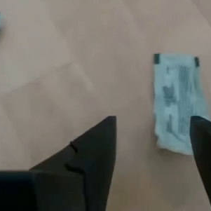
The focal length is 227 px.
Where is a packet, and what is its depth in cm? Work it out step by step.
Position in the image: (178, 102)
Edge pixels: (181, 54), (181, 153)
Size in pixels = 153 - 54 = 99 px
Actual size ≈ 6.3 cm
Depth = focal length * actual size / size in pixels = 227 * 6.3 / 99 = 14.4 cm
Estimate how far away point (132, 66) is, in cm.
13.9
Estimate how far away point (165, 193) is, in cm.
12.0
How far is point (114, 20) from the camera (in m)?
0.147
